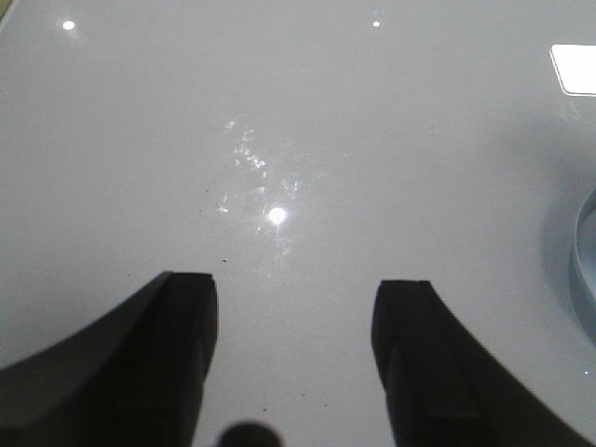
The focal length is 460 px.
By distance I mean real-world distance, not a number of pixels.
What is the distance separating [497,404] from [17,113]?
50.3 centimetres

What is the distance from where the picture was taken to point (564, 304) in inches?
13.52

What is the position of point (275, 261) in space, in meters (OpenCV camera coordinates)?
(-0.019, 0.047, 0.364)

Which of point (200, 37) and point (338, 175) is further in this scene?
point (200, 37)

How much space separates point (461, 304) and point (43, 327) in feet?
1.016

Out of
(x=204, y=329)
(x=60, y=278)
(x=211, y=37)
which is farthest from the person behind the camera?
(x=211, y=37)

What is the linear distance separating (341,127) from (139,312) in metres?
0.368

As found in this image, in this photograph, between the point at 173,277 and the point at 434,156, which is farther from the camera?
the point at 434,156

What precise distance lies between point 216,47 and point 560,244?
15.19 inches

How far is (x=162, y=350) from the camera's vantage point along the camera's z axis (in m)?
0.085

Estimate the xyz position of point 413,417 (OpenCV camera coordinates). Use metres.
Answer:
(0.019, 0.036, 0.078)

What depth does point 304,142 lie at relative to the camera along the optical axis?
429mm

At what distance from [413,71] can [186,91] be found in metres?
0.236

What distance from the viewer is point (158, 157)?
0.421m

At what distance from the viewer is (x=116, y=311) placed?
9.1 cm

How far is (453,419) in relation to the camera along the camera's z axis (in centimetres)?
7.1

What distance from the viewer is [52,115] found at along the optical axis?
45.0 cm

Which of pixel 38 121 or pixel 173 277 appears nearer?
pixel 173 277

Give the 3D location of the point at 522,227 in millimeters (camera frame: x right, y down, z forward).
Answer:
(184, 20, 378)

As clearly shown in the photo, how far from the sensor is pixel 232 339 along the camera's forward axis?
13.05 inches

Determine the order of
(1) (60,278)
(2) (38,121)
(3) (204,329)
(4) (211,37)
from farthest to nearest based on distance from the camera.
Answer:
(4) (211,37)
(2) (38,121)
(1) (60,278)
(3) (204,329)

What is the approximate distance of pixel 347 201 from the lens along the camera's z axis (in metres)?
0.394
